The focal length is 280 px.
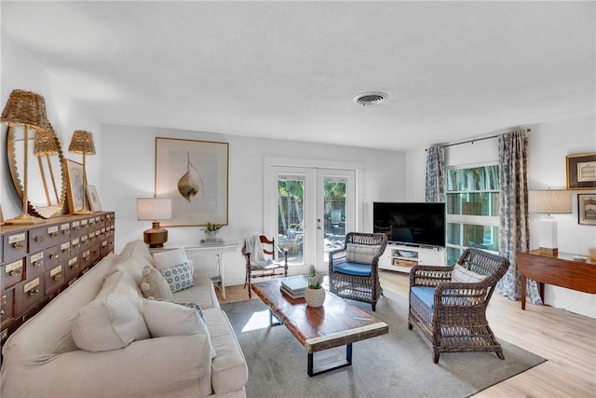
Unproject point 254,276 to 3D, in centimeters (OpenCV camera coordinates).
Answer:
(-59, 105, 387)

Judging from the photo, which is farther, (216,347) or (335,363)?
(335,363)

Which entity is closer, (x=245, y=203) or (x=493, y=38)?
(x=493, y=38)

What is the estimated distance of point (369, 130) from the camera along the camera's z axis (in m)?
3.93

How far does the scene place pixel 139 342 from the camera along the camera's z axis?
134 centimetres

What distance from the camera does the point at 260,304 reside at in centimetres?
356

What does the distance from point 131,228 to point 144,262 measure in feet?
5.14

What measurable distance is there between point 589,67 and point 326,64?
6.44ft

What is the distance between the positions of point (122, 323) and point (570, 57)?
3168 millimetres

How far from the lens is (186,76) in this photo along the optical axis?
7.43ft

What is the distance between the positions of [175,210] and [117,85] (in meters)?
1.93

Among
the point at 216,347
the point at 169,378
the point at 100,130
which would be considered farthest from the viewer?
the point at 100,130

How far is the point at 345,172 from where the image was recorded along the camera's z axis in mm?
5223

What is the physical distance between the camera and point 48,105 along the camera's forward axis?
2.19 metres

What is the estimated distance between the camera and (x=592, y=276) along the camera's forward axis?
9.07 feet

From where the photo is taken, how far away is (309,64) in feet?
6.71

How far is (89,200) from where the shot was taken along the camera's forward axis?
9.19ft

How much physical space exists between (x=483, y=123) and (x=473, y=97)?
1158mm

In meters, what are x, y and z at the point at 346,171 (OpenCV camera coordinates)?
(0.90, -0.50, 5.24)

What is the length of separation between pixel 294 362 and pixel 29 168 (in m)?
2.38

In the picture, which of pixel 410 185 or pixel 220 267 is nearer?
pixel 220 267

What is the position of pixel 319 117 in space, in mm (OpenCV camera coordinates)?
(258, -956, 3352)

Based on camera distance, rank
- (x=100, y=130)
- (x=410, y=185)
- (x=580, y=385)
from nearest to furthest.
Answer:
(x=580, y=385)
(x=100, y=130)
(x=410, y=185)
